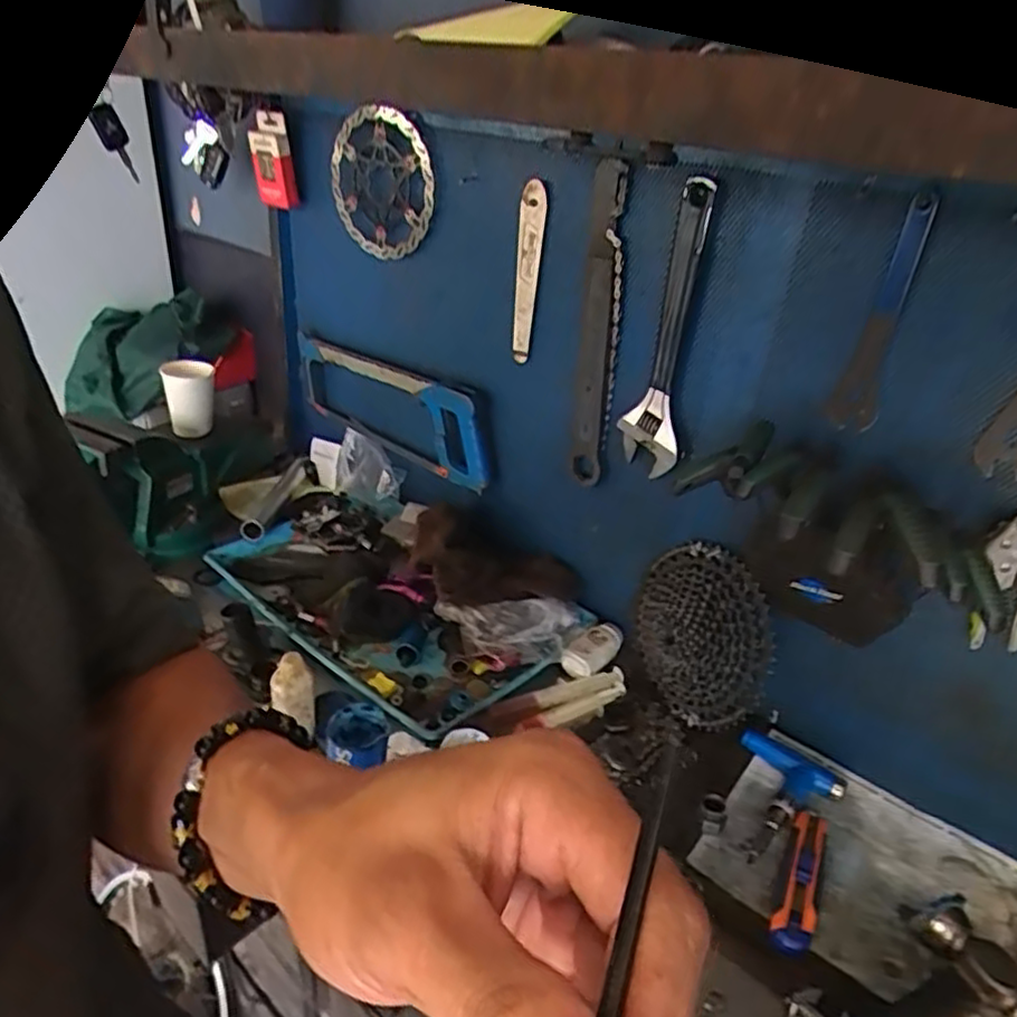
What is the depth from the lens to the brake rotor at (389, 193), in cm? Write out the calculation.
Edge pixels: (381, 105), (381, 261)
Actual span across the view ≈ 19.3 cm
Span in the image = 261 − 105 = 156 px
Focal length ≈ 720 px
Depth = focal length × actual span / span in the image = 720 × 19.3 / 156 = 89.1 cm
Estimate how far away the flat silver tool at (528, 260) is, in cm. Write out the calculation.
Edge pixels: (535, 178), (519, 364)
Actual span across the view ≈ 20.9 cm
Span in the image = √((535 − 519)² + (364 − 178)²) = 187 px
Depth = focal length × actual span / span in the image = 720 × 20.9 / 187 = 80.5 cm
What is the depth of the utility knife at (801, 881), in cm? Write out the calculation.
Edge pixels: (810, 810), (788, 954)
Actual span across the view ≈ 13.0 cm
Span in the image = √((810 − 788)² + (954 − 810)²) = 146 px
Depth = focal length × actual span / span in the image = 720 × 13.0 / 146 = 64.1 cm
